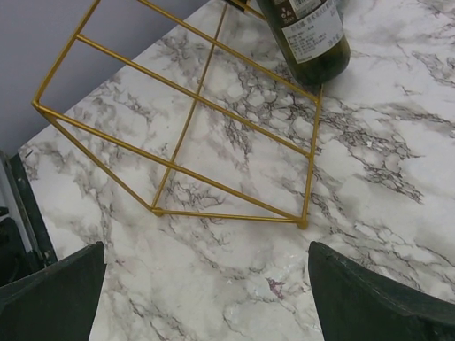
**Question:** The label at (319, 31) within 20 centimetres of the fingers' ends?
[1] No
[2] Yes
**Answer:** [1] No

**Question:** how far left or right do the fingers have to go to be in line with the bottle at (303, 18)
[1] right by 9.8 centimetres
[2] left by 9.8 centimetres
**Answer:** [1] right by 9.8 centimetres

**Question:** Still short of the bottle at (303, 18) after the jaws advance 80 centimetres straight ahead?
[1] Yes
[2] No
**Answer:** [2] No

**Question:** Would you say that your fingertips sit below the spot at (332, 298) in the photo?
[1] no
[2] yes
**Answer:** [1] no

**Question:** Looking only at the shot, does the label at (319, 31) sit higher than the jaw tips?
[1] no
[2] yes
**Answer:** [2] yes

